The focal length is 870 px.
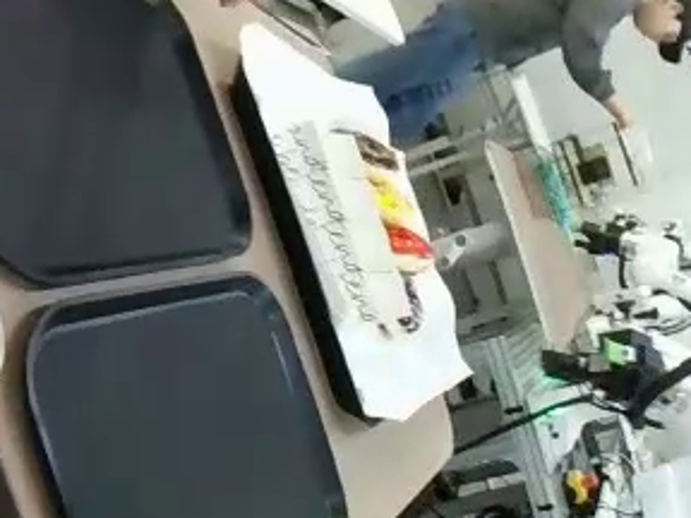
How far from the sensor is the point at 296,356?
0.754m

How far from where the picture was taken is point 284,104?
0.857m

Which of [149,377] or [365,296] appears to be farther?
[365,296]

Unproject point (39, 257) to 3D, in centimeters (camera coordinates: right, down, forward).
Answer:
(-18.5, -0.3, 50.8)

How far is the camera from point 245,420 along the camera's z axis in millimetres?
658

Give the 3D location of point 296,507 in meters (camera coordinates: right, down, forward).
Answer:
(-0.038, 0.200, 0.683)

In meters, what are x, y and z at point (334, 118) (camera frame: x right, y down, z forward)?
(-0.010, -0.154, 0.948)

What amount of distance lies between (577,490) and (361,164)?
85.22 inches

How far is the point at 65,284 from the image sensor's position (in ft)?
1.725

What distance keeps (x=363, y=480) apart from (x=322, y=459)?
87mm

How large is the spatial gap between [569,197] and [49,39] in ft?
10.402

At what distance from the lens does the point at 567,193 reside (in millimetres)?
3500

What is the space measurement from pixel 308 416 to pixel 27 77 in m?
0.373

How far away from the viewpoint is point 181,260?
653 millimetres

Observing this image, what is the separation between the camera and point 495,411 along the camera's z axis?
2.650 m

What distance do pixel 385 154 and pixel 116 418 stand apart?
59.7 cm

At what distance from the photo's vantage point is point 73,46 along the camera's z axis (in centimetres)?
61.1

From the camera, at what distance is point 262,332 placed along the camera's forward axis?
73.2 cm

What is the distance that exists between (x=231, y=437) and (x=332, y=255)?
241 mm
